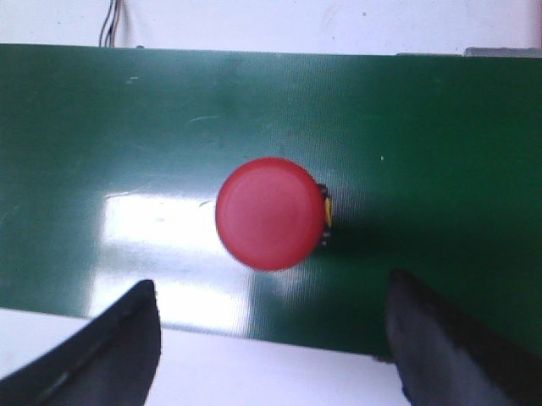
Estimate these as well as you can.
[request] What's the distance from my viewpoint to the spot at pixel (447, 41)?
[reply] 28.1 cm
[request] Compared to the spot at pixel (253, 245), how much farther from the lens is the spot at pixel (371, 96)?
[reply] 10.8 cm
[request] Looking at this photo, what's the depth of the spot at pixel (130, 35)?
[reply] 31.1 cm
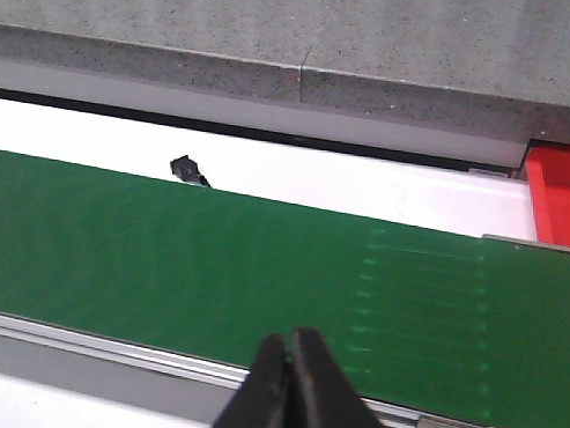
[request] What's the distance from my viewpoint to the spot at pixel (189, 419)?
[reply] 37.2 cm
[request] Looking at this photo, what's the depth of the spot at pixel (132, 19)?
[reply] 60.6 cm
